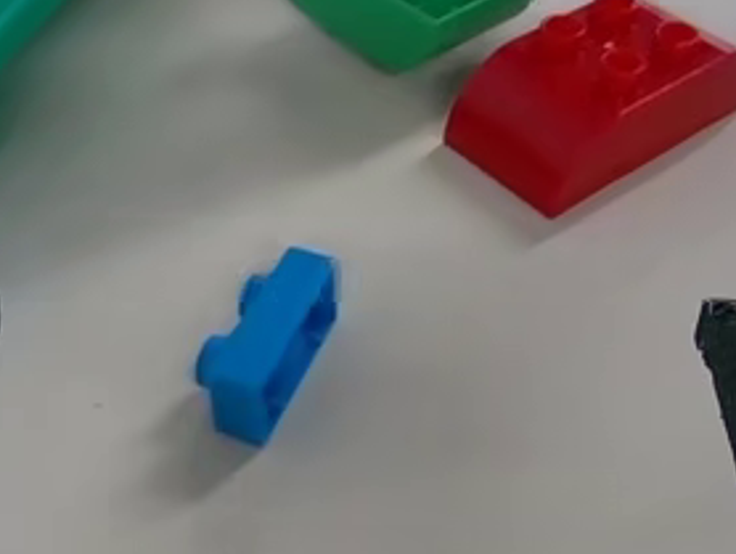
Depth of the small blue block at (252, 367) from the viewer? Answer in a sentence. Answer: The camera is separated from the small blue block at (252, 367) by 16.5 centimetres.
